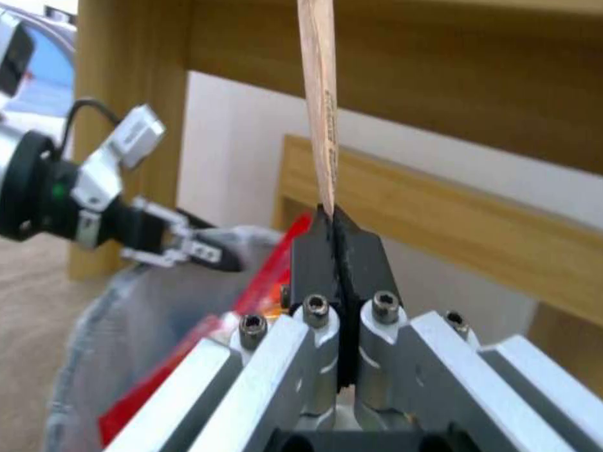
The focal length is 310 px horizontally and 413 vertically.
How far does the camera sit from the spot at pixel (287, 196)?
59.0cm
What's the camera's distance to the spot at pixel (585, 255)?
42.7cm
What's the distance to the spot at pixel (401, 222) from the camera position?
51.7cm
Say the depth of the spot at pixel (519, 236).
45.5cm
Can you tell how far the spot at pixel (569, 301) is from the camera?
44.0cm
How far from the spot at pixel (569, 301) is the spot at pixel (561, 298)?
0.9cm
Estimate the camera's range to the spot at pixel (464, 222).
48.2cm
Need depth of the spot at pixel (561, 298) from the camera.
44.3cm
